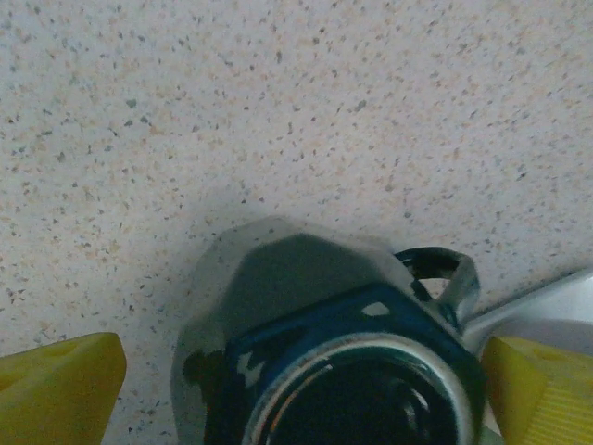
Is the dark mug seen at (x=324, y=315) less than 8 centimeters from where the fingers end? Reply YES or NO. YES
